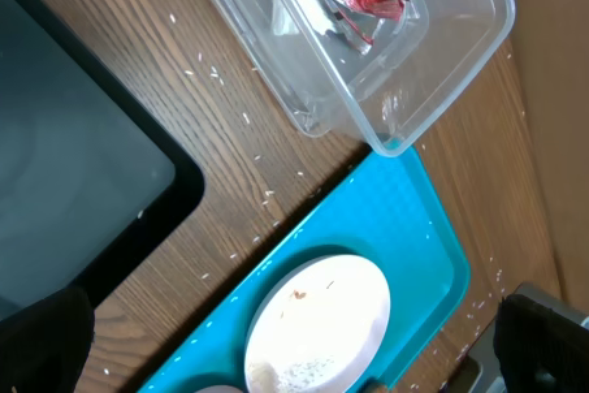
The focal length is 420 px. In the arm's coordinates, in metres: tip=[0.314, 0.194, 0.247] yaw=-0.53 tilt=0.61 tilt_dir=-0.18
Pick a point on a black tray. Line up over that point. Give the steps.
Black tray: at (8, 185)
Where the gripper would land: (101, 128)
Error right in the image ≈ -0.061 m
Error up in the image ≈ -0.033 m
Image right, in the arm's axes = (cos(yaw), sin(yaw)) = (cos(-0.53), sin(-0.53)) = (0.863, -0.506)
Image up, in the arm's axes = (-sin(yaw), cos(yaw)) = (0.506, 0.863)
Move = error right · image right + error up · image up = -0.061 · (0.863, -0.506) + (-0.033) · (0.506, 0.863) = (-0.069, 0.002) m
New position = tip + move = (0.314, 0.194) + (-0.069, 0.002) = (0.245, 0.196) m
Distance to move = √((-0.069)² + 0.002²) = 0.069 m
Lined up already (within 0.02 m)? 0.069 ≥ 0.02, so no
